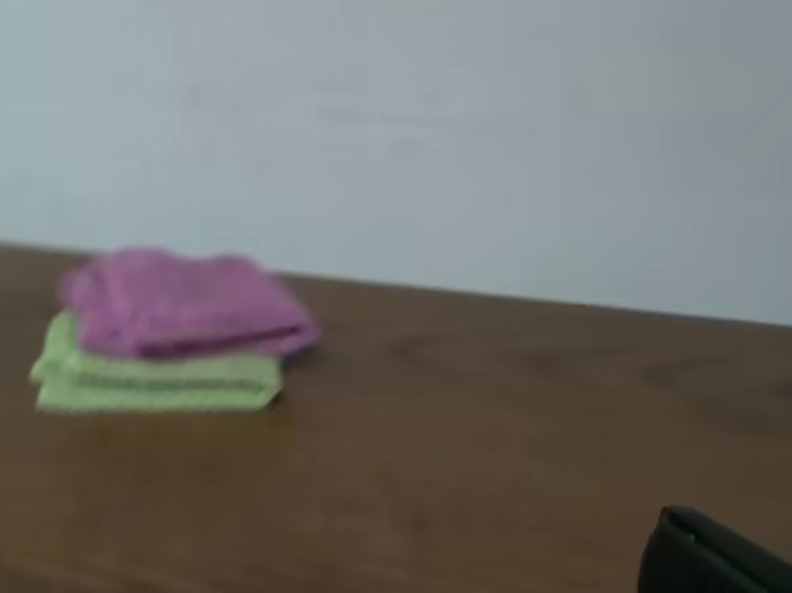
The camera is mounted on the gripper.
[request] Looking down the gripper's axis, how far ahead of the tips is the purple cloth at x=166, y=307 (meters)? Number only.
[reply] 0.36
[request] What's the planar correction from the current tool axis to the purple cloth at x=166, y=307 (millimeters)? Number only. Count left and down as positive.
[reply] [+89, +162]
